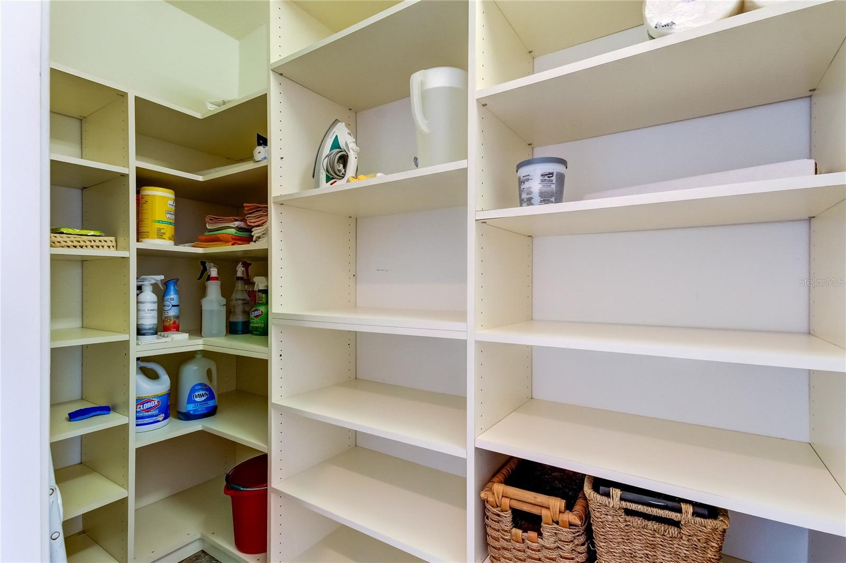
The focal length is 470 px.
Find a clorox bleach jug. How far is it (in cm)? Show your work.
Pixel: (152, 397)
Opposite edges: (152, 362), (152, 430)
Size in pixels = 430 - 362 = 68 px
Real size ~ 23.7 cm
Distance = focal length * real size / size in pixels = 470 * 23.7 / 68 = 163.8 cm
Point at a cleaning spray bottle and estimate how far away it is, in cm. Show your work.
Pixel: (212, 303)
Opposite edges: (209, 262), (215, 337)
Size in pixels = sqrt((215 - 209)**2 + (337 - 262)**2) = 75 px
Real size ~ 29.3 cm
Distance = focal length * real size / size in pixels = 470 * 29.3 / 75 = 183.6 cm
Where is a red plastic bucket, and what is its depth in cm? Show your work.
Pixel: (249, 504)
Opposite edges: (248, 459), (250, 553)
Size in pixels = sqrt((250 - 248)**2 + (553 - 459)**2) = 94 px
Real size ~ 31.8 cm
Distance = focal length * real size / size in pixels = 470 * 31.8 / 94 = 159.0 cm
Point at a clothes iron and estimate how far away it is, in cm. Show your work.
Pixel: (336, 156)
Opposite edges: (328, 185), (345, 123)
Size in pixels = sqrt((345 - 328)**2 + (185 - 123)**2) = 64 px
Real size ~ 19.6 cm
Distance = focal length * real size / size in pixels = 470 * 19.6 / 64 = 143.9 cm
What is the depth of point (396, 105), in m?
1.654
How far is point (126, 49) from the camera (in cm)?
184.5
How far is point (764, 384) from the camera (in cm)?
112.6
